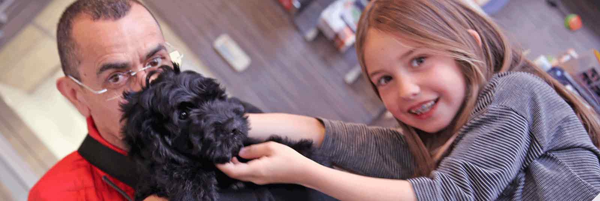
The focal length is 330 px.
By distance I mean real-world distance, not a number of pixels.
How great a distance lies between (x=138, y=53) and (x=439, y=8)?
0.99 m

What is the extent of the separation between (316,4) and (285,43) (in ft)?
1.23

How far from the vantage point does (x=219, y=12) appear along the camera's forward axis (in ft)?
7.92

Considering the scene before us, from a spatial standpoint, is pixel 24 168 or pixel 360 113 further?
pixel 360 113

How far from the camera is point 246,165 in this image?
2.65ft

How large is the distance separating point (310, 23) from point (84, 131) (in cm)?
169

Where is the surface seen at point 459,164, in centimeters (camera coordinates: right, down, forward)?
(42, 17, 89)

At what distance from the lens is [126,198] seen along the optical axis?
1.18 metres

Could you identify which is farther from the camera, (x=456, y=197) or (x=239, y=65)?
(x=239, y=65)

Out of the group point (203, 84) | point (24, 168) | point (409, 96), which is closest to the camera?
point (203, 84)

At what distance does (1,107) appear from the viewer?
205 cm

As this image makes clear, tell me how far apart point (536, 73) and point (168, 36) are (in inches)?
84.1

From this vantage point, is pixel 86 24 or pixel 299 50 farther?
pixel 299 50

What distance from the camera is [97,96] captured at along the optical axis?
3.79ft

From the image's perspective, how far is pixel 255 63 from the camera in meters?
2.43

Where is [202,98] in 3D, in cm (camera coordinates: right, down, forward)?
(-23, 0, 79)

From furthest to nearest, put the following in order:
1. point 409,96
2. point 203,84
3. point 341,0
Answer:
1. point 341,0
2. point 409,96
3. point 203,84

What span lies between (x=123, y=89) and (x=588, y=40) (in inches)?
101

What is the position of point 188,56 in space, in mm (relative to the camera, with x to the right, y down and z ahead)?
(-793, -313, 2367)

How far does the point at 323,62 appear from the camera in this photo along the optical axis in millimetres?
2480

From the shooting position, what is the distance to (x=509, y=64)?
3.63 ft

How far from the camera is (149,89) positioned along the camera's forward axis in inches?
29.4

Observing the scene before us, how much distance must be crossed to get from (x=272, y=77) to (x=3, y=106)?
1.68 m
